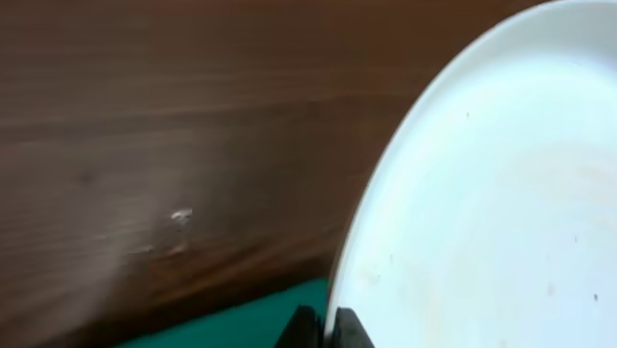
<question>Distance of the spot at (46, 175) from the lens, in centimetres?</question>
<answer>24.7</answer>
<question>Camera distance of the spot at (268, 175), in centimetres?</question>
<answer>30.7</answer>
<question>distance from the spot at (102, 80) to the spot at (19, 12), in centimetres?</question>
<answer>5.8</answer>
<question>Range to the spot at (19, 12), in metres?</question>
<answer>0.261</answer>
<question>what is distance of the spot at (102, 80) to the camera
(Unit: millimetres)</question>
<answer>273</answer>
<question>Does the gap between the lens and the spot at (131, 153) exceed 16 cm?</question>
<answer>yes</answer>
